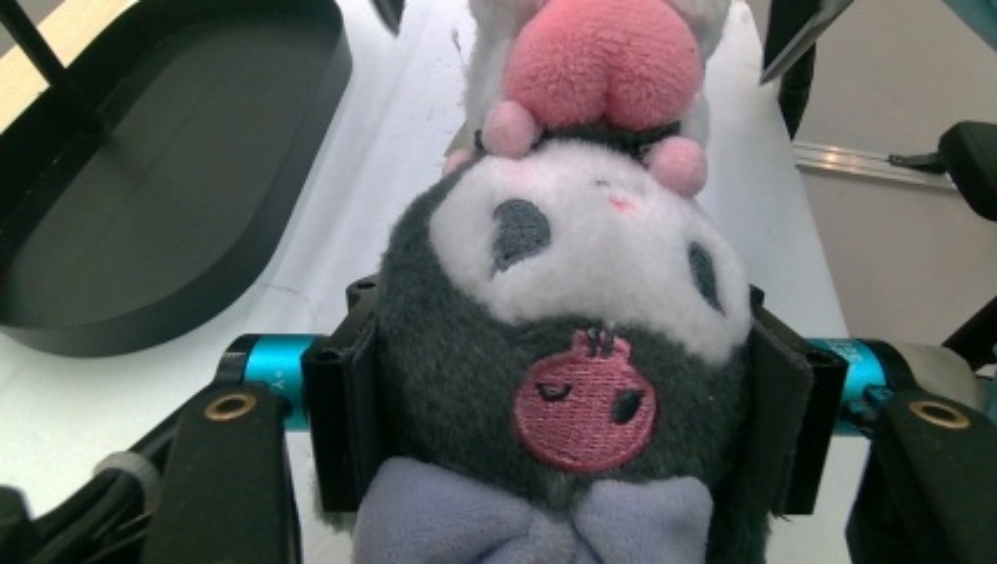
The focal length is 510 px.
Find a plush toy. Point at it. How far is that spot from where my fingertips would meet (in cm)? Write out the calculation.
Where the fingertips would meet: at (542, 315), depth ≈ 11.4 cm
Plush toy: at (565, 311), depth ≈ 5.7 cm
Forward = object depth - fingertip depth = 5.7 - 11.4 = -5.7 cm
Right of the fingertips ≈ -0.2 cm
Down from the fingertips ≈ -0.4 cm
Distance = √(forward² + right² + down²) = √((-5.7)² + (-0.2)² + (-0.4)²) = 5.7 cm
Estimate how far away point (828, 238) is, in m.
1.09
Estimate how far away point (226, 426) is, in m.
0.06
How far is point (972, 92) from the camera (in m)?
1.35
